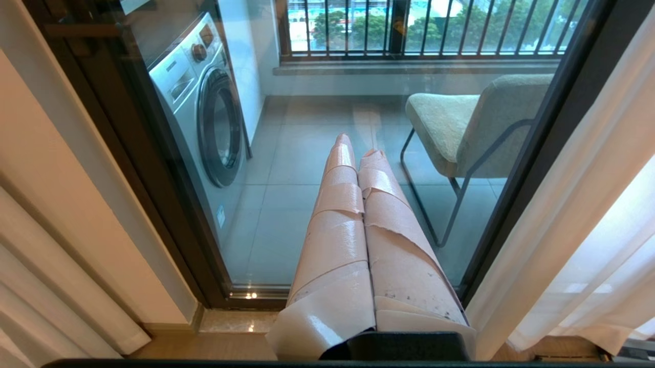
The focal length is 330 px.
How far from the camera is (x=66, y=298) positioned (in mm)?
909

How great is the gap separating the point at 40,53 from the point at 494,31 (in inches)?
32.24

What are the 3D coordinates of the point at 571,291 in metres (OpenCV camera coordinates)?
(0.668, 0.276, 0.899)

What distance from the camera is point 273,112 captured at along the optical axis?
0.786m

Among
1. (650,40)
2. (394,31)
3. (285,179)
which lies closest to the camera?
(650,40)

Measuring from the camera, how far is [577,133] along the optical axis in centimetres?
60.0

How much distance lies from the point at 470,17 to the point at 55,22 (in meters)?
0.725

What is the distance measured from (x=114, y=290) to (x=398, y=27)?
3.495 feet

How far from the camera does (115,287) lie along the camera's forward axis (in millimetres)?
992

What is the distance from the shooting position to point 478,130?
0.774m

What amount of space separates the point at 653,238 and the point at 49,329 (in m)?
1.526

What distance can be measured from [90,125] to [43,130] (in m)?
0.090

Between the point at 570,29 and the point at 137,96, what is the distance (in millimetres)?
840

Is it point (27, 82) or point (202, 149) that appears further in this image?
point (202, 149)

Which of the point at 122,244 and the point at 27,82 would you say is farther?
the point at 122,244

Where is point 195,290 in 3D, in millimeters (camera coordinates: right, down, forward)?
(-464, 350, 1163)

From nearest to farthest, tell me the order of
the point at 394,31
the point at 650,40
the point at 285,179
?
the point at 650,40, the point at 394,31, the point at 285,179

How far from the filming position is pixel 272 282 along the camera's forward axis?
1.328m

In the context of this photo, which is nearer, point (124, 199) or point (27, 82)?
point (27, 82)

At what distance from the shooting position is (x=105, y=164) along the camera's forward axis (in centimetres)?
73.6

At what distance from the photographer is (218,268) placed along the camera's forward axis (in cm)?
117.6

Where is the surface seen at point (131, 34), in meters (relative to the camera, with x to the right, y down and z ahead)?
(-0.364, -0.290, 0.608)

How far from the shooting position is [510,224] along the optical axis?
3.035ft
